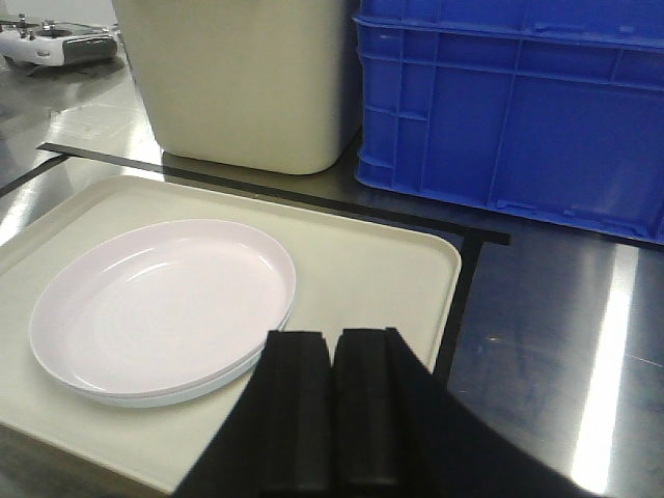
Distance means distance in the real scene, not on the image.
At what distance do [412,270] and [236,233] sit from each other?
15.4 cm

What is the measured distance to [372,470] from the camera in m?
0.080

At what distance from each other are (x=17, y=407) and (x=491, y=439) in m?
0.345

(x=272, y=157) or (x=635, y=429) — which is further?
(x=272, y=157)

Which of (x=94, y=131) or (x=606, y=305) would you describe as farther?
(x=94, y=131)

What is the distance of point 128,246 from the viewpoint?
1.429 feet

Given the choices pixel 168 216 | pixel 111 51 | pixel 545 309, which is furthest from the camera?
pixel 111 51

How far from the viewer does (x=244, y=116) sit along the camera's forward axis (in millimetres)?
526

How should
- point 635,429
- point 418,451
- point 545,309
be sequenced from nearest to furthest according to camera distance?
point 418,451 < point 635,429 < point 545,309

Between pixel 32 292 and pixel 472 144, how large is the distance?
1.278 ft

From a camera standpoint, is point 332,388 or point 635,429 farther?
point 635,429

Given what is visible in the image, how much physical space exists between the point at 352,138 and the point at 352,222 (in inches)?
6.24

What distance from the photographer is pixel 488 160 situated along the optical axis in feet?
1.527

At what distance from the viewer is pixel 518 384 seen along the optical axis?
0.336 metres

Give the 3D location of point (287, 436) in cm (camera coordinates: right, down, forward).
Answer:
(-0.6, 3.2, 8.1)

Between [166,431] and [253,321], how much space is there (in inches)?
3.69

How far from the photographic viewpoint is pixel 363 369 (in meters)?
0.102

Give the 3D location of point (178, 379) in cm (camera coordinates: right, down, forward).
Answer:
(-9.7, 9.6, 33.6)

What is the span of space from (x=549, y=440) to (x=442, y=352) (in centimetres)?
8.3

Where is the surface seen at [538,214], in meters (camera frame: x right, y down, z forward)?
(0.191, -0.016, 0.473)

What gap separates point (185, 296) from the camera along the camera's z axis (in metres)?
0.400

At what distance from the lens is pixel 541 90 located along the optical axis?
41.4cm

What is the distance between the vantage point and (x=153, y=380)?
33.6 cm
